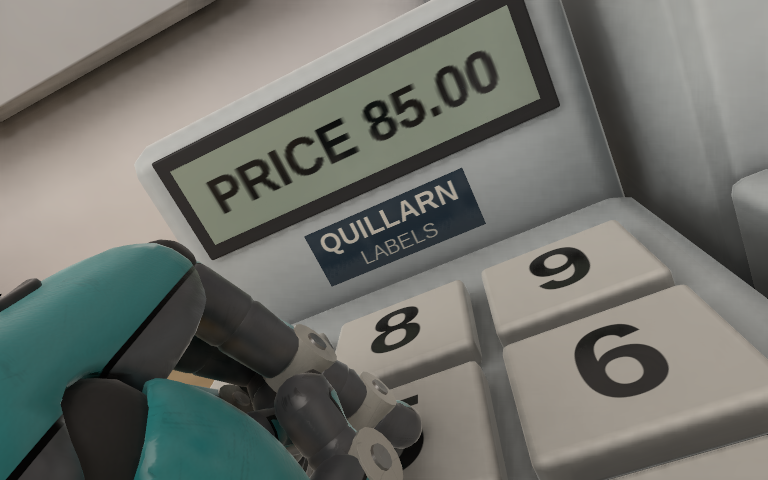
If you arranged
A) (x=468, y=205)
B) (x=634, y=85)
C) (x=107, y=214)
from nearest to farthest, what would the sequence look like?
1. (x=634, y=85)
2. (x=468, y=205)
3. (x=107, y=214)

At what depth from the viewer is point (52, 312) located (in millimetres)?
58

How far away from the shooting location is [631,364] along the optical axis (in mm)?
100

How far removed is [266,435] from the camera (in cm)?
6.1

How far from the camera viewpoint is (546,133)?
19.3 cm

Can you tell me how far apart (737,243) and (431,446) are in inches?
4.58

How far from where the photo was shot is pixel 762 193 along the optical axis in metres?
0.132

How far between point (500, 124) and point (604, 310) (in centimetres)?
8.9

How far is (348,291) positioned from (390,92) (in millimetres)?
85

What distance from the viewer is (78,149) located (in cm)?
44.6

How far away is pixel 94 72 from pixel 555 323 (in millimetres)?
434

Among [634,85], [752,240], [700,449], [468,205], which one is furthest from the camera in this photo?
[468,205]

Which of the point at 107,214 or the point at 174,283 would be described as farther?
the point at 107,214

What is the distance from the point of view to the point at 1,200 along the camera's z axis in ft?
1.537

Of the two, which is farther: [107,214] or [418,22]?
[107,214]

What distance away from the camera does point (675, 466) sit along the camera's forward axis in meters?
0.078

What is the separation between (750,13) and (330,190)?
0.459 feet

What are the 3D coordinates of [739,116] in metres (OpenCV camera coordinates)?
(0.096, -0.033, 0.140)

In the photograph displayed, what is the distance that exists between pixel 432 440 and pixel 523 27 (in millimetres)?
141

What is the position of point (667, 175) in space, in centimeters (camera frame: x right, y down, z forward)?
(10.1, -2.3, 18.4)

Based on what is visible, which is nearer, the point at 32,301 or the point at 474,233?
the point at 32,301

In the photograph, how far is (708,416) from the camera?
8.4 cm

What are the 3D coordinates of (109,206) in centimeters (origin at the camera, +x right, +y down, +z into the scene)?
(-24.6, -3.0, 46.4)
